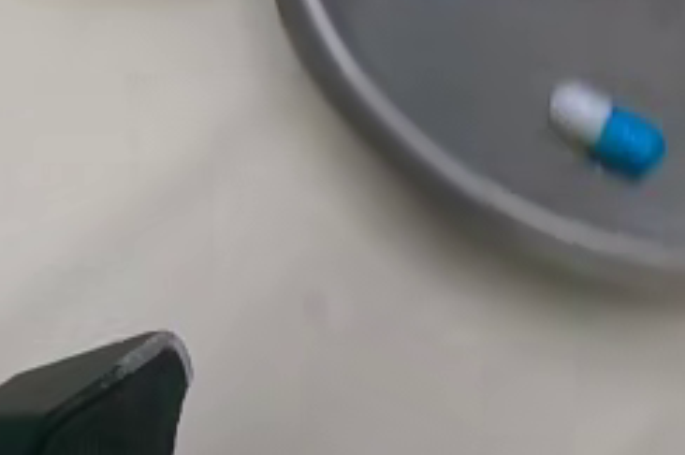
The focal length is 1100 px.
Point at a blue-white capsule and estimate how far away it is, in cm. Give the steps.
Location: (624, 141)
Edges: (553, 98), (656, 161)
Size in the image = √((656 - 553)² + (161 - 98)²) = 121 px
Real size ≈ 2.0 cm
Distance from the camera = focal length × real size / size in the image = 1100 × 2.0 / 121 = 18.2 cm
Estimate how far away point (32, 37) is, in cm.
17.1
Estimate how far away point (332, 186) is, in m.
0.173
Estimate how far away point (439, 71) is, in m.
0.180
